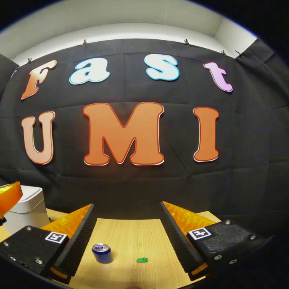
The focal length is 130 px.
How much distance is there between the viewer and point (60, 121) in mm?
607

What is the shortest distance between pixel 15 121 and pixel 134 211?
3.526ft

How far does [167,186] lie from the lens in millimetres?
690

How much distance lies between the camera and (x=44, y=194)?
60.0cm

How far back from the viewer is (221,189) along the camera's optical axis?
0.754 metres

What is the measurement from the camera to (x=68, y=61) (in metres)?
0.616

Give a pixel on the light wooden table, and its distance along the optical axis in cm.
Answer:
[130,236], 50.2 cm

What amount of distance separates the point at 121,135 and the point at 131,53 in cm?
65.7

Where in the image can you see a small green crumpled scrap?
(142, 260)

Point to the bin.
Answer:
[29, 203]

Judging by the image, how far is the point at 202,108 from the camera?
28.32 inches

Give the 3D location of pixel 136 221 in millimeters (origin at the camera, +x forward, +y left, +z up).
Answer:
(673, 28, -537)

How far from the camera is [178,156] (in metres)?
0.696

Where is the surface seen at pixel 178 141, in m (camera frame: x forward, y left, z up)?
(0.696, -0.187, 0.021)

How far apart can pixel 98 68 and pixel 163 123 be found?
0.553m

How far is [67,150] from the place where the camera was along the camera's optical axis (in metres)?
0.618

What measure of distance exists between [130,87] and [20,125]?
788 mm
